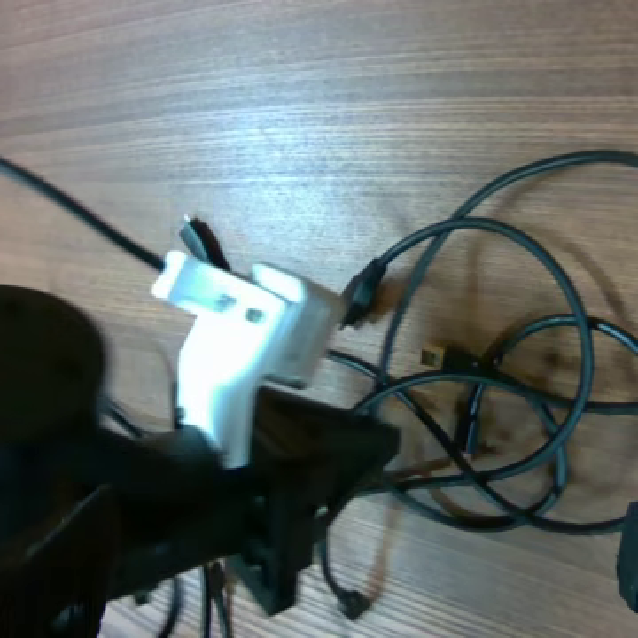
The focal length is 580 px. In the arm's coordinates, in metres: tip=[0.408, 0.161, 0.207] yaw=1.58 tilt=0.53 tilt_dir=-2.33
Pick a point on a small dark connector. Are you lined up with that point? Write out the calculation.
Small dark connector: pixel (360, 289)
Where the gripper would land: (545, 359)
Error right in the picture ~ -0.099 m
Error up in the picture ~ 0.036 m
Picture right, in the arm's axes = (cos(yaw), sin(yaw)) = (cos(1.58), sin(1.58)) = (-0.009, 1.000)
Picture up, in the arm's axes = (-sin(yaw), cos(yaw)) = (-1.000, -0.009)
Move = error right * picture right + error up * picture up = -0.099 * (-0.009, 1.000) + 0.036 * (-1.000, -0.009) = (-0.035, -0.099) m
New position = tip + move = (0.408, 0.161) + (-0.035, -0.099) = (0.373, 0.062) m
Length of the move = sqrt((-0.035)**2 + (-0.099)**2) = 0.105 m
Lined up (within 0.02 m)? 0.105 >= 0.02, so no
